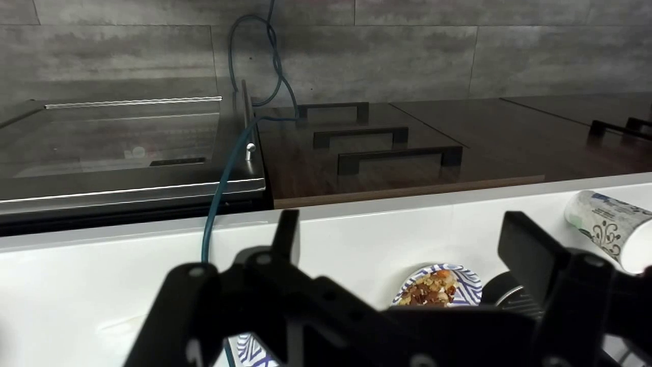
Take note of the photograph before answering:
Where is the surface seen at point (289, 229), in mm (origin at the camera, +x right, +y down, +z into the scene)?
(-15, 16, 138)

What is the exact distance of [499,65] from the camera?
146.1 cm

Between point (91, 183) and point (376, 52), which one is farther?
point (376, 52)

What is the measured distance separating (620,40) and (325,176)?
1.635 m

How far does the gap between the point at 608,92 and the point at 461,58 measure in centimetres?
76.3

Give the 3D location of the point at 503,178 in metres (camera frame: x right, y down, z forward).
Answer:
(0.289, -0.011, 0.619)

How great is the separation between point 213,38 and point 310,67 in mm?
324

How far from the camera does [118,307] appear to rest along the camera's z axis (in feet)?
1.573

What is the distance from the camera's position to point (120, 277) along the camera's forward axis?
0.463 m

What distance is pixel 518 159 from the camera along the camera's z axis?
2.392 ft

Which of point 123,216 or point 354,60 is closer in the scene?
point 123,216

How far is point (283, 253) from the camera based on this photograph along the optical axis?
0.124m

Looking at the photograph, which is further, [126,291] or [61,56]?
[61,56]

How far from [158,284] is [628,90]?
2.020 m

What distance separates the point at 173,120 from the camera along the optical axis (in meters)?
1.031

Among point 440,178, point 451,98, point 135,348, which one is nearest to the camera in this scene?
point 135,348

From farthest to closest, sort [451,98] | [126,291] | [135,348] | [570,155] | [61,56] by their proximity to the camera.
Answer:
[451,98], [61,56], [570,155], [126,291], [135,348]

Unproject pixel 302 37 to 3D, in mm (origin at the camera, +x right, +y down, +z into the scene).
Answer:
(-86, -491, 1244)

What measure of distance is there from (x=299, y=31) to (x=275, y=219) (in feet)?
3.026

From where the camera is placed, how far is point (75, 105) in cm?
100.7

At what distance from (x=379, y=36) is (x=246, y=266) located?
1.321 m

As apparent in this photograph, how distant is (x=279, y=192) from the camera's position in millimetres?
550

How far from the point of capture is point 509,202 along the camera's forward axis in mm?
563
